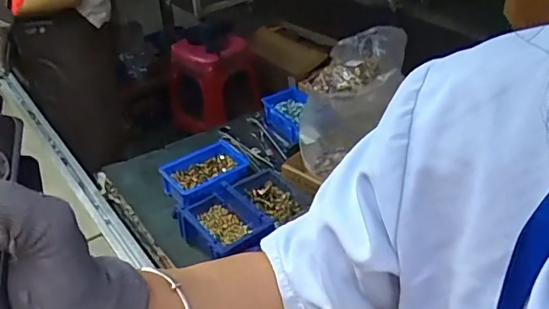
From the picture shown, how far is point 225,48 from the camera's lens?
217.3cm

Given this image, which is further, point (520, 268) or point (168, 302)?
point (168, 302)

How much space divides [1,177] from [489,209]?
21.8cm

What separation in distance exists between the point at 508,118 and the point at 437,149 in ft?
0.127

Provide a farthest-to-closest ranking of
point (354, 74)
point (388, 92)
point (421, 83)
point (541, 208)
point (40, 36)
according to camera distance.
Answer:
1. point (40, 36)
2. point (354, 74)
3. point (388, 92)
4. point (421, 83)
5. point (541, 208)

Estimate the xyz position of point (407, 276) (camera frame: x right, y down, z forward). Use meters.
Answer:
(0.078, 0.072, 0.286)

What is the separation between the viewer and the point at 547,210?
20.8 cm

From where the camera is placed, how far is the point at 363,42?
1.226m

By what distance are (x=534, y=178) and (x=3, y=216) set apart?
0.222 meters

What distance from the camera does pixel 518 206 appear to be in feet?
0.747

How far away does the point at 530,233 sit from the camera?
8.48 inches

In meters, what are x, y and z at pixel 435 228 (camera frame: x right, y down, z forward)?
(0.091, 0.042, 0.275)

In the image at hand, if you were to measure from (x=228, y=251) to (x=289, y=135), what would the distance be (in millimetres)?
389

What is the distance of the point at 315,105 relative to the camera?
0.927m

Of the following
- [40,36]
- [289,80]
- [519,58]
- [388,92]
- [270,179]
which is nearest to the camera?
[519,58]

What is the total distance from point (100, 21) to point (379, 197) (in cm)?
134.2

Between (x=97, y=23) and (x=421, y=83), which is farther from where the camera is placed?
(x=97, y=23)

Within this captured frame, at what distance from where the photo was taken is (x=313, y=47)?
2743mm

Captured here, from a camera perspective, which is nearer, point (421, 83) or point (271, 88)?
point (421, 83)

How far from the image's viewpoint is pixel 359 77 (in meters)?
1.108

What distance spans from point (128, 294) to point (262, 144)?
82.8 cm

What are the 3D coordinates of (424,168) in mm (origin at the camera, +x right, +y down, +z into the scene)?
(80, 7, 261)

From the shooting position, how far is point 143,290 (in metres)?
0.258
